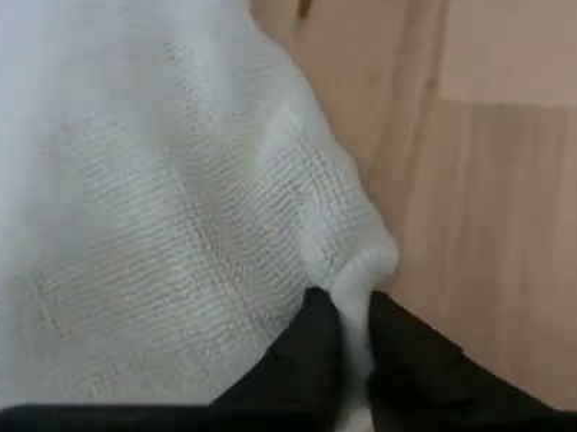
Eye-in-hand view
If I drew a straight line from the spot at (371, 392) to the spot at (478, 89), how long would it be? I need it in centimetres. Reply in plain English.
Approximately 8.0 centimetres.
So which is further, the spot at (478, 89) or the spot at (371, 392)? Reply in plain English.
The spot at (478, 89), by depth.
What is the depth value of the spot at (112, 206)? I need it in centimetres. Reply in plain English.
12.5 centimetres from the camera.
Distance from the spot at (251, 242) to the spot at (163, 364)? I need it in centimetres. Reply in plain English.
3.7 centimetres
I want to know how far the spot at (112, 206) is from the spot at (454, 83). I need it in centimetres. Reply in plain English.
approx 9.6 centimetres
